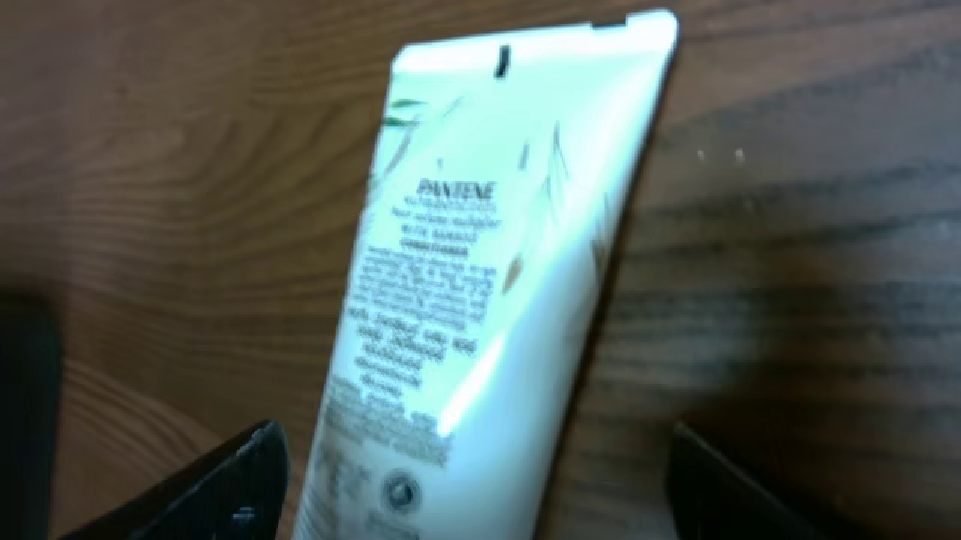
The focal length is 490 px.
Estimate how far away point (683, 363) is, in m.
0.100
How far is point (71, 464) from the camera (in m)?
0.260
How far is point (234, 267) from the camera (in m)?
0.188
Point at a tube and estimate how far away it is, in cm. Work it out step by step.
Position in the image: (518, 110)
Opposite edges: (355, 248), (596, 299)
Apparent span = sqrt((596 - 355)^2 + (299 - 248)^2) = 246 px
Real span: about 5.6 cm
Distance = focal length * real span / apparent span = 490 * 5.6 / 246 = 11.2 cm
